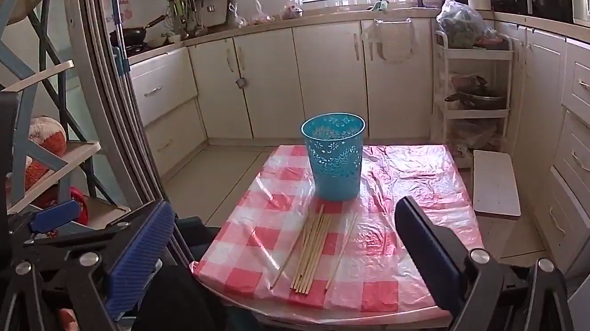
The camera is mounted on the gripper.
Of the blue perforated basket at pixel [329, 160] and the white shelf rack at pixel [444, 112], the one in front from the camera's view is the blue perforated basket.
